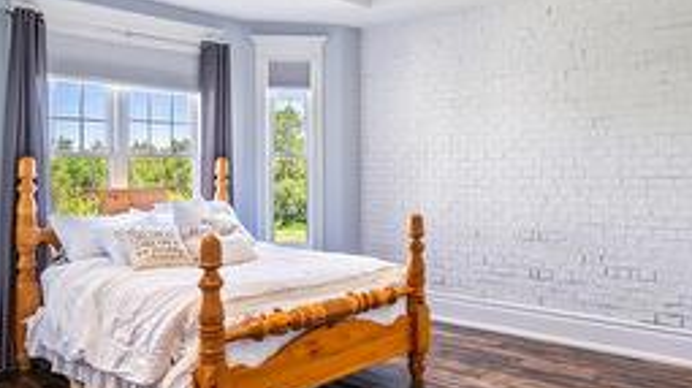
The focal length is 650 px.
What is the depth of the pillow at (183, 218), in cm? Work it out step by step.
Edges: (153, 211), (207, 211)
Real span ≈ 37.2 cm
Apparent span = 207 − 153 = 54 px
Distance from the camera = focal length × real span ÷ apparent span = 650 × 37.2 ÷ 54 = 447.8 cm
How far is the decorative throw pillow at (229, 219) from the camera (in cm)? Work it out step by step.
Edges: (204, 203), (254, 242)
Real span ≈ 44.4 cm
Apparent span = √((254 − 204)² + (242 − 203)²) = 63 px
Distance from the camera = focal length × real span ÷ apparent span = 650 × 44.4 ÷ 63 = 458.1 cm
